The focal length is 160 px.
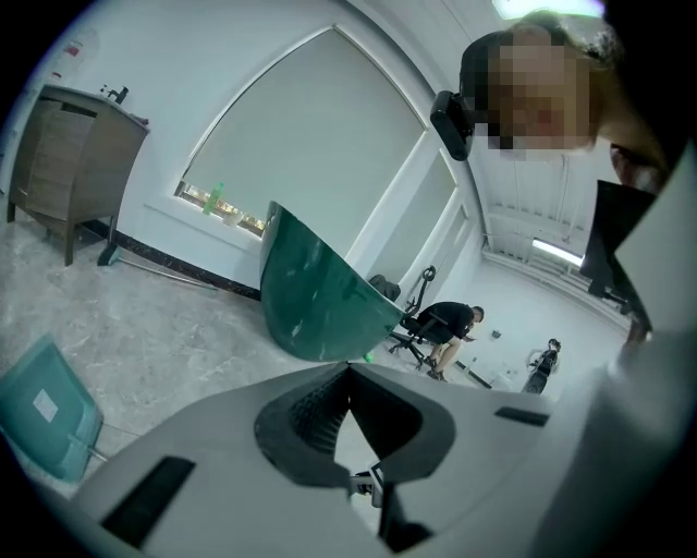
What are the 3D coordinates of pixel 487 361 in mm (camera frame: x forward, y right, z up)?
(2674, 2990, -1722)

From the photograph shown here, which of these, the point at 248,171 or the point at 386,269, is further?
the point at 386,269

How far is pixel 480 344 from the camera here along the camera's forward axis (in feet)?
9.498

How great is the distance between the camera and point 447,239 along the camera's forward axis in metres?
2.601

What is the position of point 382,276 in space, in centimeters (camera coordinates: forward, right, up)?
(199.6, 43.9, 5.4)

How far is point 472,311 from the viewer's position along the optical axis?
5.612 feet

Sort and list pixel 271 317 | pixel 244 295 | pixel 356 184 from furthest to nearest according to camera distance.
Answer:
pixel 356 184 → pixel 244 295 → pixel 271 317

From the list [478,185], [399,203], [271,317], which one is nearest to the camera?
[271,317]

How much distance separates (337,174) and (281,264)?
3.636ft

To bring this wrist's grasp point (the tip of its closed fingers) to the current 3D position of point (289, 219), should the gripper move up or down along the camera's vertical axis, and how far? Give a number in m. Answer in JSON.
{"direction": "up", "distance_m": 0.288}

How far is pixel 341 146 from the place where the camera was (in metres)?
1.218

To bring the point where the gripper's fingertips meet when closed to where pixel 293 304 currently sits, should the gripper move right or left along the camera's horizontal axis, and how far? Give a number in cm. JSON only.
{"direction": "left", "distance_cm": 25.0}

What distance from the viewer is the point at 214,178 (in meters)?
0.881

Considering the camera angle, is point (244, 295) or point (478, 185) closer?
point (244, 295)

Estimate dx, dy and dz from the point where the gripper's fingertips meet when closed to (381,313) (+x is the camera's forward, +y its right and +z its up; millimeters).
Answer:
(838, 196, -139)

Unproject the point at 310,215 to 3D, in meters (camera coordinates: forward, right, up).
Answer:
(1.366, -0.316, 0.573)

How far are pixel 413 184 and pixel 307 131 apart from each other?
46.61 inches

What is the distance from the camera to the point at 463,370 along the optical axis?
2939mm

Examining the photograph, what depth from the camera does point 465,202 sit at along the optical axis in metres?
2.309

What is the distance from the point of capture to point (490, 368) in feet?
8.428

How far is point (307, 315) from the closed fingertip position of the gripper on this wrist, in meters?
0.666

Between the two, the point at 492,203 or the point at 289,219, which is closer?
the point at 289,219

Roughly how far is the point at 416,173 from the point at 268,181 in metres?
1.500

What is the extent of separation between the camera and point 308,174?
1.209m

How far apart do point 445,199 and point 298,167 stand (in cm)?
214.7

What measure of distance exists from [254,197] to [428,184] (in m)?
2.030

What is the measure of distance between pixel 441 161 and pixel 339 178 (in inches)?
64.10
